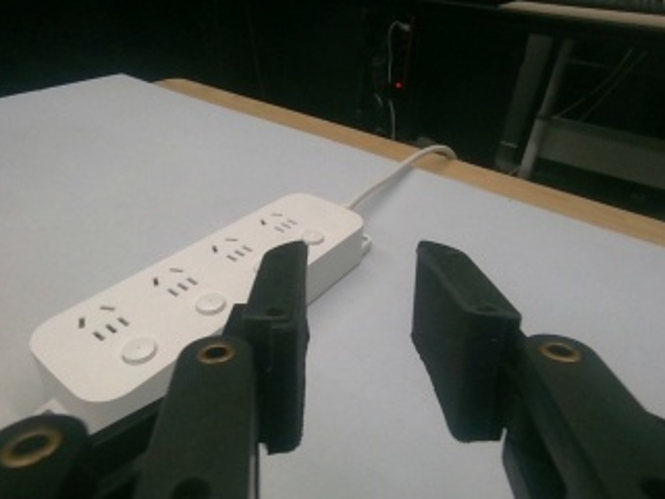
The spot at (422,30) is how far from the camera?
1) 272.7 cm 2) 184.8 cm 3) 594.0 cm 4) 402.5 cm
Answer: 2)
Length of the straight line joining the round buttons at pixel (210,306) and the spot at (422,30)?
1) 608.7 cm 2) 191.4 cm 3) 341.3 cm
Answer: 2)
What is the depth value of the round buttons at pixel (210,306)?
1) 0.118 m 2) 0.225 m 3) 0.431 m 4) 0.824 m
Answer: 2)
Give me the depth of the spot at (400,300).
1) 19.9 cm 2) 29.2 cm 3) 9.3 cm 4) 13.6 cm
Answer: 2)
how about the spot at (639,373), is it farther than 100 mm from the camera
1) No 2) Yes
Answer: 2)
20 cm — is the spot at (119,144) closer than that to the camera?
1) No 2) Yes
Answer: 1)
